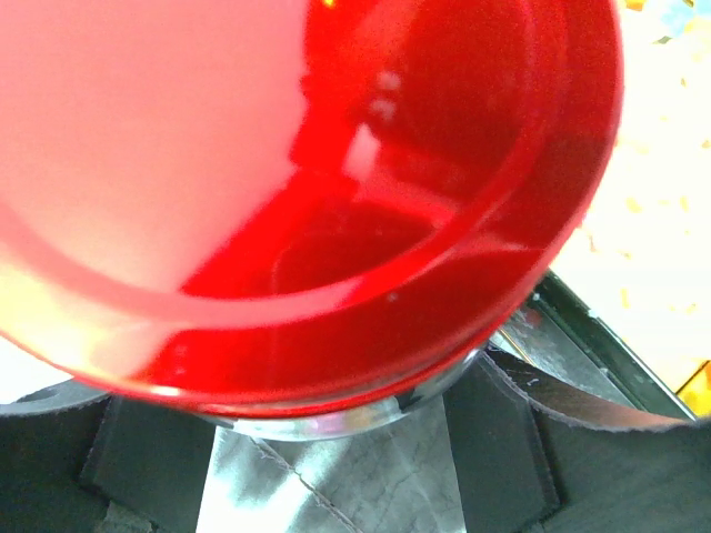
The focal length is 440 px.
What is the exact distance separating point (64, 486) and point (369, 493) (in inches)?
0.83

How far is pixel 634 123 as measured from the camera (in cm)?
17.1

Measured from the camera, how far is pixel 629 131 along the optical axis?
0.170m

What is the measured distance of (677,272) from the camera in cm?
15.3

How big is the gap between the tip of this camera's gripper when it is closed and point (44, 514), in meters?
0.121

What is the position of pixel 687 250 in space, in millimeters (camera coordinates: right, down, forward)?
(120, -7, 155)

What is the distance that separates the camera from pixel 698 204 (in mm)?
160

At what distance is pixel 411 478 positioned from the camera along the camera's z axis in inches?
1.19

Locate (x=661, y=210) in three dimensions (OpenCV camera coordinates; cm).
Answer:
(11.5, -2.2, 16.0)

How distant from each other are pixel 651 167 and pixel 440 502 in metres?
0.183

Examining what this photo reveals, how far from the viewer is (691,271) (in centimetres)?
15.3

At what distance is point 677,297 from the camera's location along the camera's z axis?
0.151 meters

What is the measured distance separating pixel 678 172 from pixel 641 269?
0.141ft

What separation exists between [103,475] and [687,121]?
0.713 ft

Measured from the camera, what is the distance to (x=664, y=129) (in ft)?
0.556

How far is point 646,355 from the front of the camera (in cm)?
14.7

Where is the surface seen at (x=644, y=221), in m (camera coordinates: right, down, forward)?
(0.108, -0.018, 0.160)
